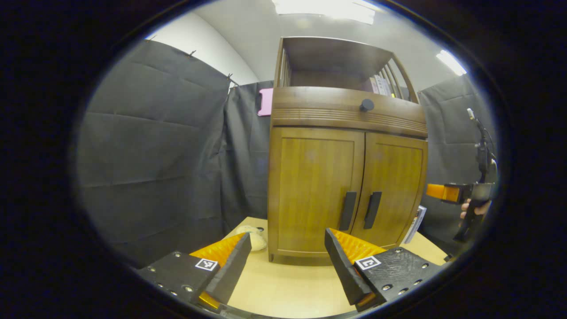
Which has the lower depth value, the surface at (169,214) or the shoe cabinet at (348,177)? the shoe cabinet at (348,177)
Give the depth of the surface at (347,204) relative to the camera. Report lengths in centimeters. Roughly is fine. 37 cm
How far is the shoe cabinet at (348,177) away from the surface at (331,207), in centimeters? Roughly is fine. 12 cm
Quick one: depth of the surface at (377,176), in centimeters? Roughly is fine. 36 cm
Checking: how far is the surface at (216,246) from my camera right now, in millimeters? 98 mm
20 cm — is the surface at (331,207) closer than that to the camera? nope
